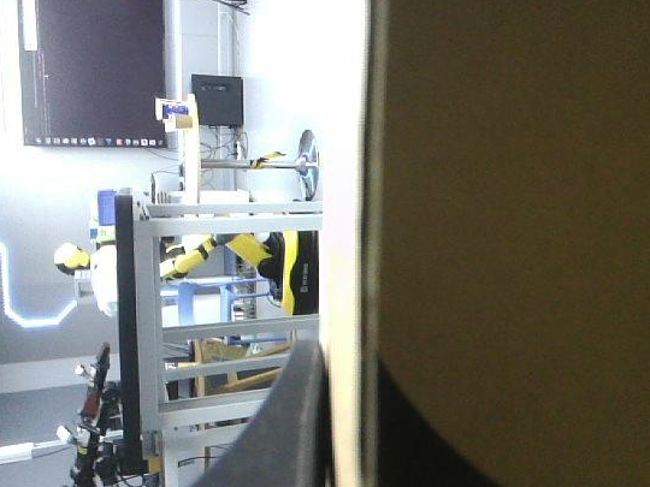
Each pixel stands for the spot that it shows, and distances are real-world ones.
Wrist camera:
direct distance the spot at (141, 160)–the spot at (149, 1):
122 cm.
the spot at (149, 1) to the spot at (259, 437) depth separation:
446 cm.
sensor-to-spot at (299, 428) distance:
8 cm.
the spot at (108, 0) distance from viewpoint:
446 cm.
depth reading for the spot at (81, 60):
450 cm.
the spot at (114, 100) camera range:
460 cm.
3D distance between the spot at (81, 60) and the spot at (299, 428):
498 cm.
